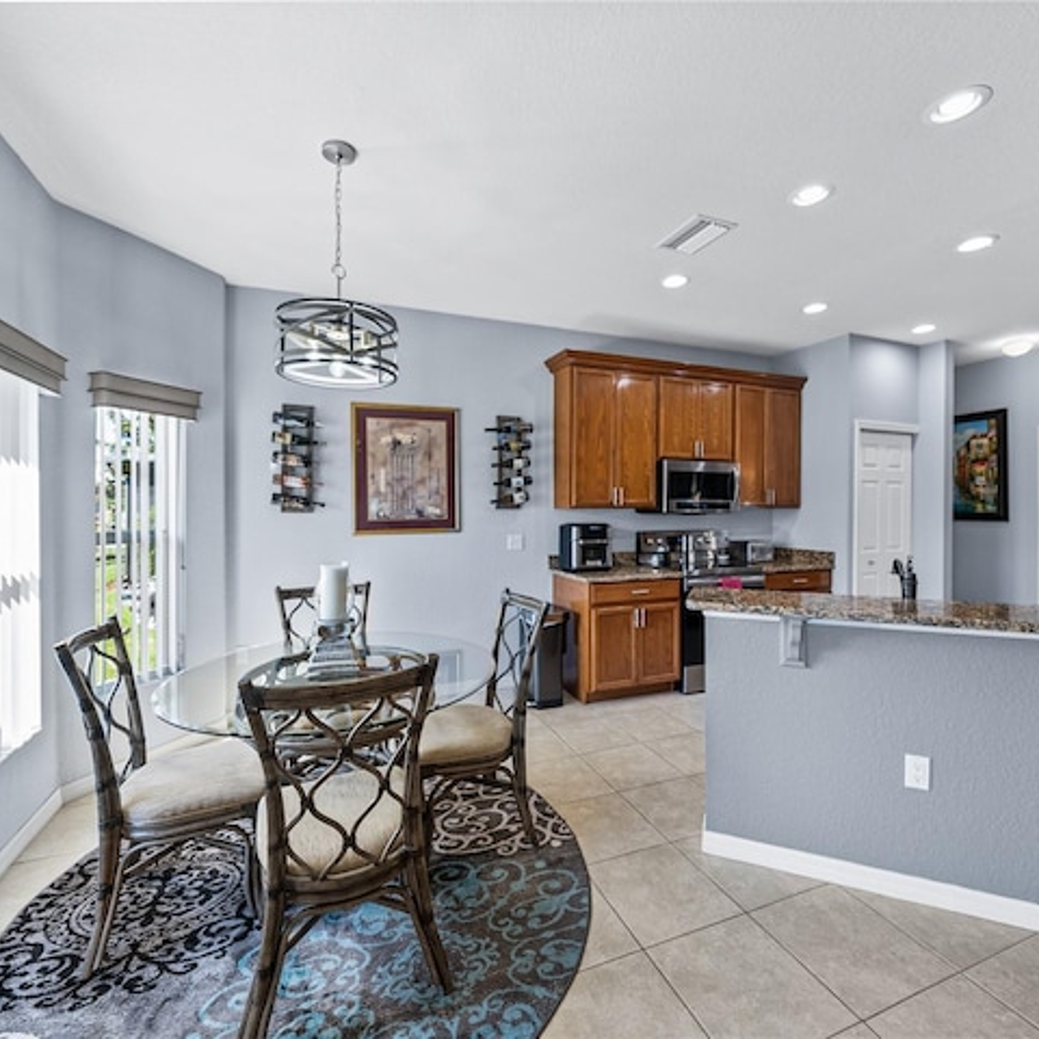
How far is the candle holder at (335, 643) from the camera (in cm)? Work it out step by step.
Endpoints: (346, 618), (346, 674)
Actual size ~ 23.1 cm
Size in pixels = 674 - 618 = 56 px
Focal length ~ 580 px
Depth = focal length * actual size / size in pixels = 580 * 23.1 / 56 = 239.2 cm
